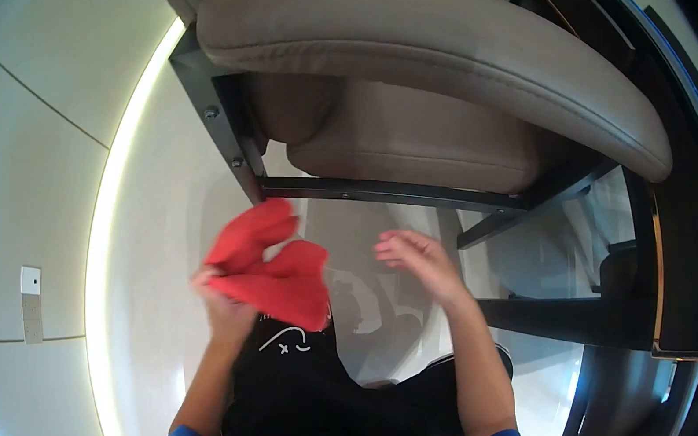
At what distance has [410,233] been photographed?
0.39 meters

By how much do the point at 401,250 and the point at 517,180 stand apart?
211 millimetres

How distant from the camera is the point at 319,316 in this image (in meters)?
0.32

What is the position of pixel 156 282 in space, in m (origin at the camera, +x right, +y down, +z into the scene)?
(-0.630, 0.207, 0.703)

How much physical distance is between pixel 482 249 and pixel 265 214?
2.245 feet

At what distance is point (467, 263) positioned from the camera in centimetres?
77.8

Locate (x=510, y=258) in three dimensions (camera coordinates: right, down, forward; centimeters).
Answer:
(53.7, 12.6, 77.4)

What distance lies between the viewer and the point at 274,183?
1.232 ft

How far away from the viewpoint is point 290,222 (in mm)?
411

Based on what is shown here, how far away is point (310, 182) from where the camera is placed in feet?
1.27

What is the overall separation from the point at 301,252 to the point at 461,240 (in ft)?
1.86

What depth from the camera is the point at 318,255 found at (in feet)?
1.39

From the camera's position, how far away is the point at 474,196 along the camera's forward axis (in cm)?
40.7

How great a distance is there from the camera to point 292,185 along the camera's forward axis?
1.252ft

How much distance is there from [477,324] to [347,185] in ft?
0.89

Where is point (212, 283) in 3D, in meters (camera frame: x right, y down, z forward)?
(-0.162, 0.077, 0.285)

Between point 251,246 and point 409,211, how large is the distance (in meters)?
0.58
